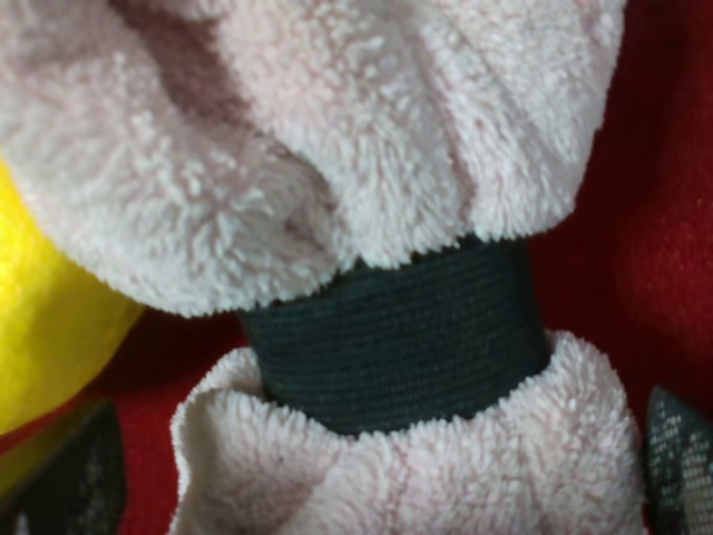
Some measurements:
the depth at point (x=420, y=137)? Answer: Approx. 9.1 centimetres.
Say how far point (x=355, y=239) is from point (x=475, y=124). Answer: Approx. 2.3 centimetres.
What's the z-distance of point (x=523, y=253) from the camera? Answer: Approx. 11.2 centimetres.
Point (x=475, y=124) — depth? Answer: Approx. 9.4 centimetres.
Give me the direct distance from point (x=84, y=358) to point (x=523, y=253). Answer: Approx. 9.0 centimetres.
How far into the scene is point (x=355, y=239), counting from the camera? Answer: Approx. 9.6 centimetres.
